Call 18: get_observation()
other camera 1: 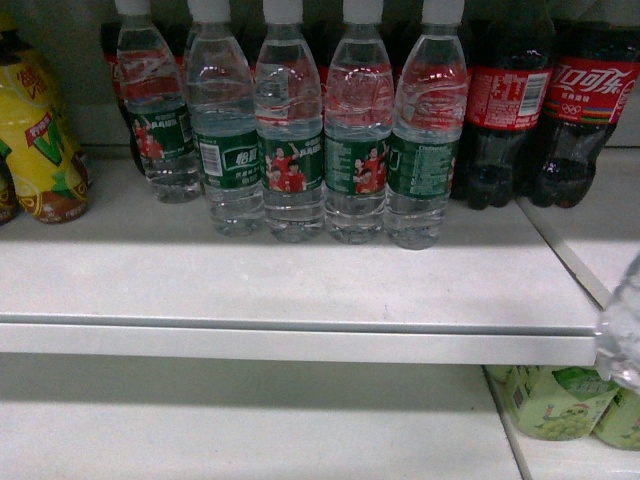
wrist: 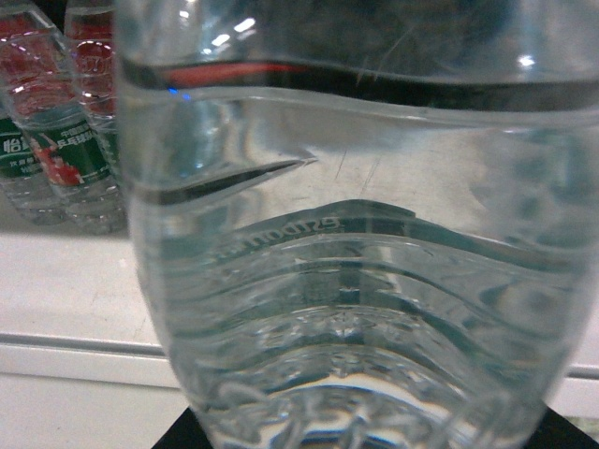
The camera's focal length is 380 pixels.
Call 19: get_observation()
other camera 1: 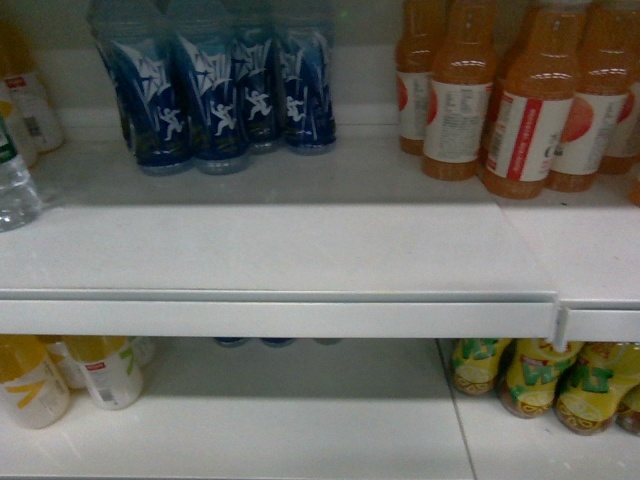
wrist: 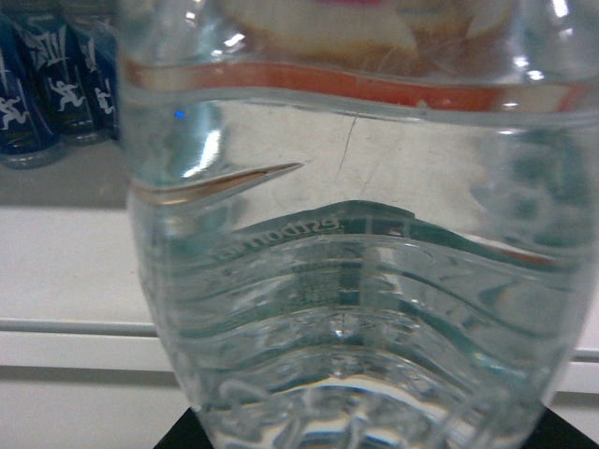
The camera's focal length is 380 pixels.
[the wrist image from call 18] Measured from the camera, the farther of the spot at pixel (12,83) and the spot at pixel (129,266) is the spot at pixel (129,266).
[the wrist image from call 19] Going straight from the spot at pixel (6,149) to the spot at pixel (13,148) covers 0.9 centimeters.
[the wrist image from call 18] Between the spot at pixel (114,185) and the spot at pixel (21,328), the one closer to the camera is the spot at pixel (21,328).
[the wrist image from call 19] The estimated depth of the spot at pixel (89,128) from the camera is 45.9 centimeters.
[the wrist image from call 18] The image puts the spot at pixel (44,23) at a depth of 26.0 centimeters.
